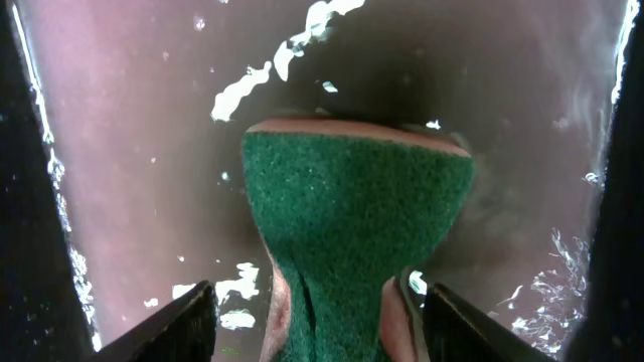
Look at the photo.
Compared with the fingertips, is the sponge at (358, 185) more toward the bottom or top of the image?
top
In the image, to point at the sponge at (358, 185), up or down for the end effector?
up
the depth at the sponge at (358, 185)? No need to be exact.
roughly 3 inches
